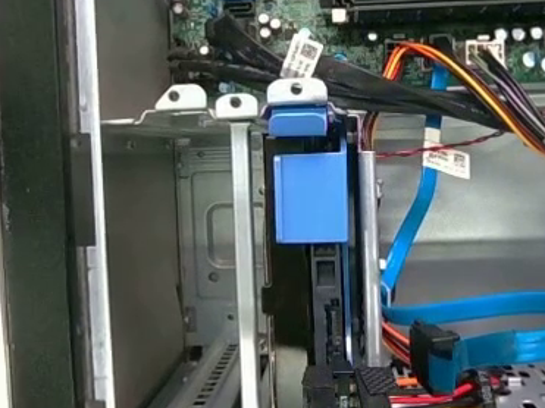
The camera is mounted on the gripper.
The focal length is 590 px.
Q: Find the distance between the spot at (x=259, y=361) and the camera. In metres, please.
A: 0.182 m or so.
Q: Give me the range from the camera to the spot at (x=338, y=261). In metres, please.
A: 0.177 m from the camera.
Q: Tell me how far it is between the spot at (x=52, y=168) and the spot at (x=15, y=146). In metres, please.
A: Around 0.012 m, point to point.
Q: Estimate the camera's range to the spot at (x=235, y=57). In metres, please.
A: That's 0.263 m.
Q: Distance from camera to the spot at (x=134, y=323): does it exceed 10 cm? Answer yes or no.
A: yes
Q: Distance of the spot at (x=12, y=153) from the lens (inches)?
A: That's 6.4 in.
